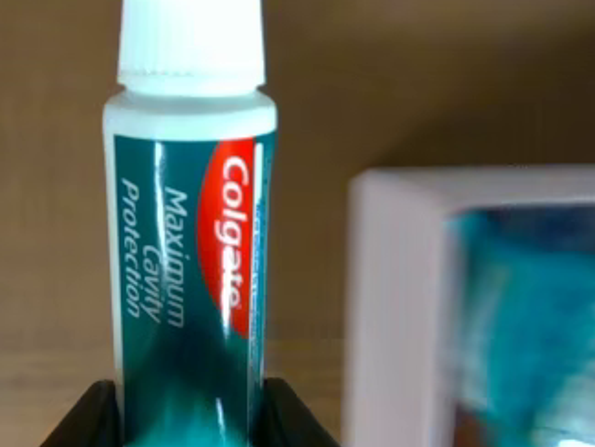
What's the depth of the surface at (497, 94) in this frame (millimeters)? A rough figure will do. 325 mm.
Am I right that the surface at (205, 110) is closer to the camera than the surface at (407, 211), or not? Yes.
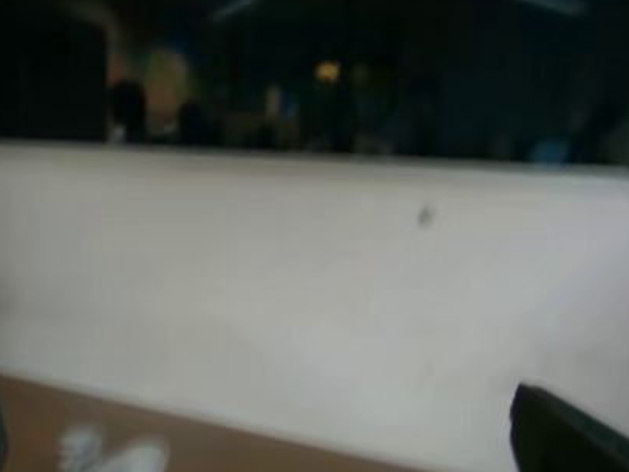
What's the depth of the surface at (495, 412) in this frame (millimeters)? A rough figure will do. 660 mm.
